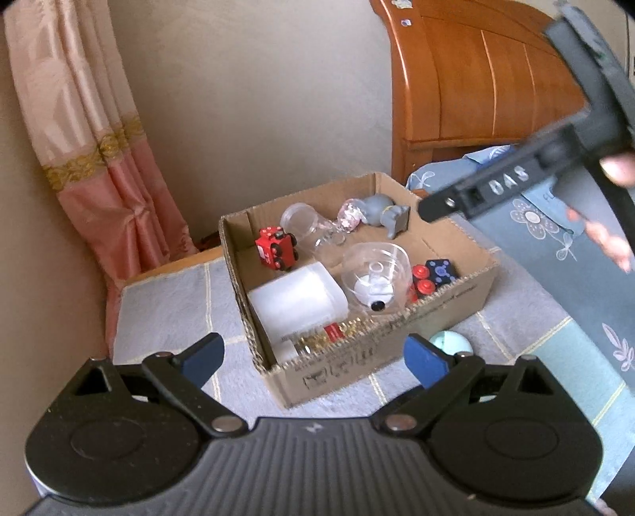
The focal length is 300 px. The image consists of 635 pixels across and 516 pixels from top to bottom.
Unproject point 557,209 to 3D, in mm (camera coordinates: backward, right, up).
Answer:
(-561, 626, 147)

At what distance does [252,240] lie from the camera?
0.42 m

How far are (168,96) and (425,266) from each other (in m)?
0.79

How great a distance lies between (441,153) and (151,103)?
34.40 inches

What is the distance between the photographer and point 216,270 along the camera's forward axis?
408 millimetres

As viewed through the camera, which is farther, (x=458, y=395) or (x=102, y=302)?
(x=102, y=302)

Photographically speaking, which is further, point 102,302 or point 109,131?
point 102,302

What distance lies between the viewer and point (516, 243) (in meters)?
0.54

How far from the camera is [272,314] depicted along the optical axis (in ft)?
0.89

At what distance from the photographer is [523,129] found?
2.704 ft

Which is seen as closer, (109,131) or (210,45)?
(109,131)

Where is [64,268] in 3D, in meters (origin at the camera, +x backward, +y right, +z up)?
(-0.453, -0.520, -0.004)

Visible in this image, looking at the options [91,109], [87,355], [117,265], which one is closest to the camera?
[91,109]

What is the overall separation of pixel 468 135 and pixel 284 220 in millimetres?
754

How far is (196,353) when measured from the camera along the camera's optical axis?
10.9 cm

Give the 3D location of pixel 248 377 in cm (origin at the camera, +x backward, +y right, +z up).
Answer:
(-28.4, -6.7, -11.4)

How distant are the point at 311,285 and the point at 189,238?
566mm

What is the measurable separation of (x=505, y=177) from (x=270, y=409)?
0.860 feet

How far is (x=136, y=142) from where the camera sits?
0.53 m

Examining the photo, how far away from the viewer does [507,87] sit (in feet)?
2.37

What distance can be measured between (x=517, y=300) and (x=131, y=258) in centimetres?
70.3

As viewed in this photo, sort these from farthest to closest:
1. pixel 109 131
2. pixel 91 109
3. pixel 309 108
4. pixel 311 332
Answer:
pixel 309 108 > pixel 109 131 > pixel 91 109 > pixel 311 332

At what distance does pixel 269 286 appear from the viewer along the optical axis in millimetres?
292
